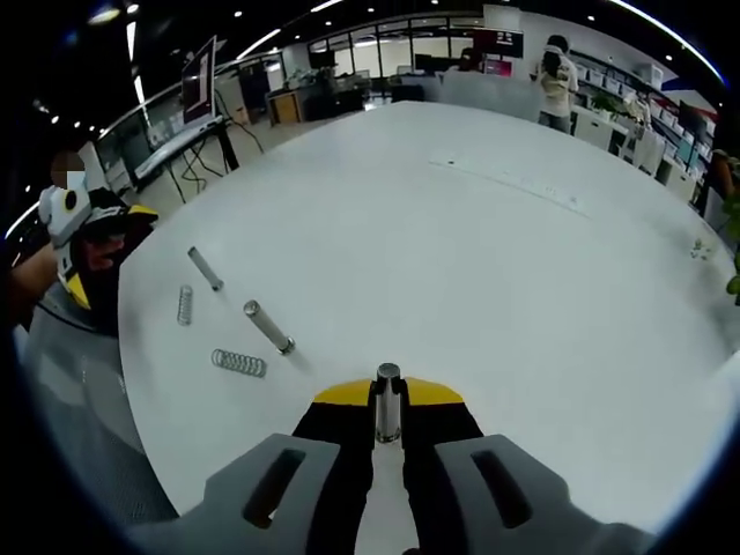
Q1. Determine the distance from point (248, 257) to point (244, 150). I need it in millimetres. A rough figure will do. Reply in plain English.
A1. About 3911 mm.

Q2. Answer this for the image: point (248, 257) closer to the camera than point (547, 349)? True or false?
A2. False

Q3. Compare the depth of point (532, 217) and point (550, 137). Which is farther? Reply in plain English.
A3. That would be point (550, 137).

Q4. Point (309, 386) or point (244, 150): which one is nearer the camera? Reply in plain English.
A4. Point (309, 386), by the look of it.

Q5. How far back from the lens is point (540, 302), in millimetres? A rough figure will do. Reply in plain English.
A5. Around 185 mm.

